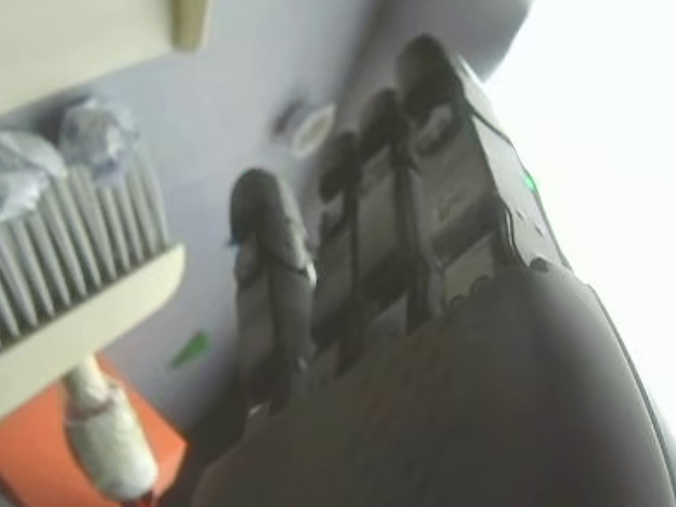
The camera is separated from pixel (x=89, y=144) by 24.7 cm.
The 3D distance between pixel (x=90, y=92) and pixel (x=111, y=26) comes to 3.2 cm.
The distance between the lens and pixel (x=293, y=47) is 35.8 cm.
